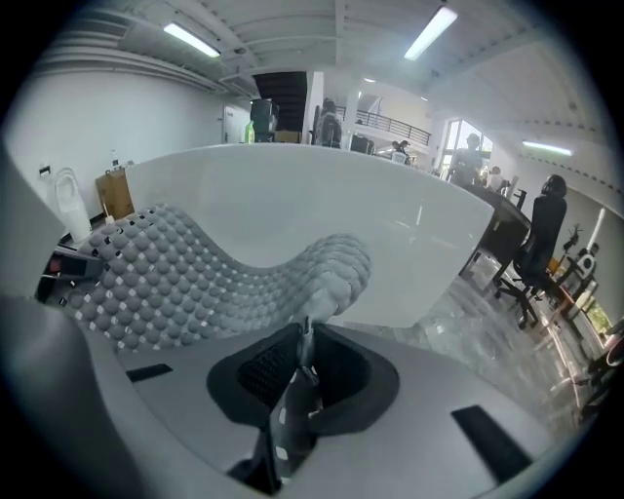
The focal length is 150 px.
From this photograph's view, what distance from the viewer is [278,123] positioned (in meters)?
3.05

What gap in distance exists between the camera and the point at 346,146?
8.681 feet

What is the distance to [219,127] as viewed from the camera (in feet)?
10.73

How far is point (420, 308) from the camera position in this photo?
1.582 feet

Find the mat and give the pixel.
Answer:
[194,284]

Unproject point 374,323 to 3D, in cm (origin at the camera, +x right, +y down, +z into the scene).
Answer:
(26.2, 29.8, 54.0)

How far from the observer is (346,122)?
2393 millimetres

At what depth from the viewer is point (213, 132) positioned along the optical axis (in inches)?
122.91

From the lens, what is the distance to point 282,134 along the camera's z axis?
2.71m

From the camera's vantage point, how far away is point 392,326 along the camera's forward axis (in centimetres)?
54.1
